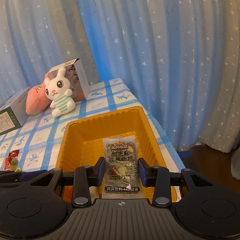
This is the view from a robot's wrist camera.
Comparing how far the point at 49,107 and the tray at 70,140 are from the camera, the nearer is the tray at 70,140.
From the tray at 70,140 to the point at 23,38 it is 32 inches.
The depth of the point at 23,38 is 24 inches.
The range from the camera to the point at 180,82 is 31 inches.
Comparing the point at 201,213 and the point at 147,111, the smaller distance from the camera belongs to the point at 201,213.
The camera is separated from the point at 59,143 by 17 inches.
Measured from the camera, the point at 49,68 is 31 inches away.
